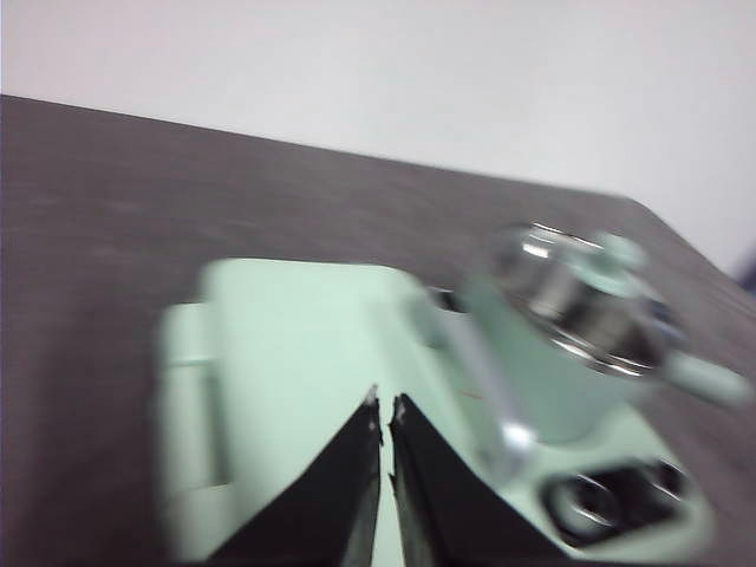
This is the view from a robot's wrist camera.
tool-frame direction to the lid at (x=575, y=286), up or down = down
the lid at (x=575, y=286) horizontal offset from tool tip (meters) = right: 0.13
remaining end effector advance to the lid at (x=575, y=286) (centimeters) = 25
